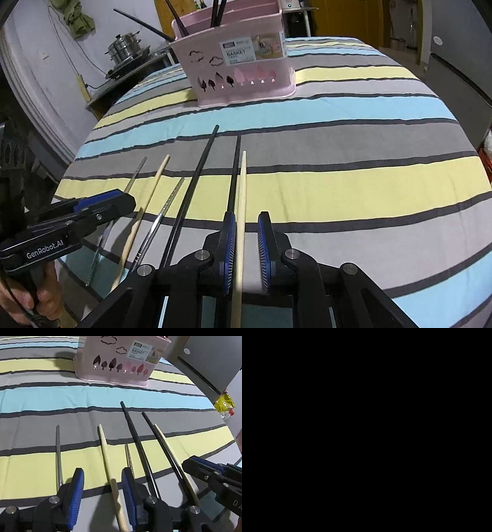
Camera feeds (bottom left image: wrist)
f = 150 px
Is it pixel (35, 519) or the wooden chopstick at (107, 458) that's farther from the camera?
The wooden chopstick at (107, 458)
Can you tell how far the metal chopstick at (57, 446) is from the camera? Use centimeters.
14.0 centimeters
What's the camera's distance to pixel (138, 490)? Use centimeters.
9.0 centimeters
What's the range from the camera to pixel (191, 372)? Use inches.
41.4 inches
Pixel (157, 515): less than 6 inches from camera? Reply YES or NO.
YES
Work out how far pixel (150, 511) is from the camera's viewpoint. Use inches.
2.9 inches
